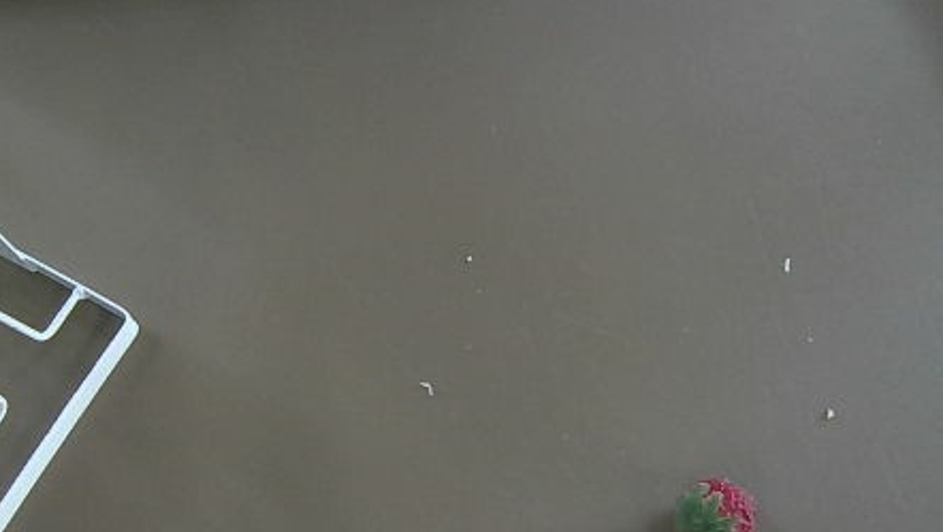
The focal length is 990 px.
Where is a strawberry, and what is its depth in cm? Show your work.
Pixel: (715, 515)
Edges: (677, 518), (754, 518)
Span in pixels = 754 − 677 = 77 px
Actual span ≈ 3.0 cm
Distance = focal length × actual span / span in pixels = 990 × 3.0 / 77 = 38.6 cm
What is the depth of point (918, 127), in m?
0.486
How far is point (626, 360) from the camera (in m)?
0.441
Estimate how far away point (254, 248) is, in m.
0.447
